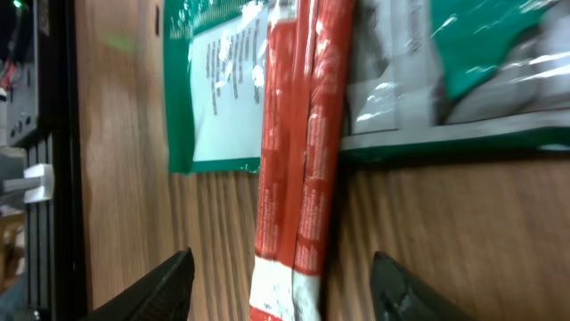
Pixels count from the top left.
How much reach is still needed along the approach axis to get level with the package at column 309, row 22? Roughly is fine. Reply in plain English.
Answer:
Measured along the approach axis, the fingertips are short of the package at column 309, row 22 by 3 cm.
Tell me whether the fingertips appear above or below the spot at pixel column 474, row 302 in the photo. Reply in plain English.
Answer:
The fingertips appear above the spot at pixel column 474, row 302 in the photo.
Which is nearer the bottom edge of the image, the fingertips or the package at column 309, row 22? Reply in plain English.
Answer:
The fingertips are closer to the bottom edge than the package at column 309, row 22.
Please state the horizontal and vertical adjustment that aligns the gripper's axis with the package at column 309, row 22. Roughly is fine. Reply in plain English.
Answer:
To point right at the package at column 309, row 22, I need to shift 1 cm to the right and 7 cm up.
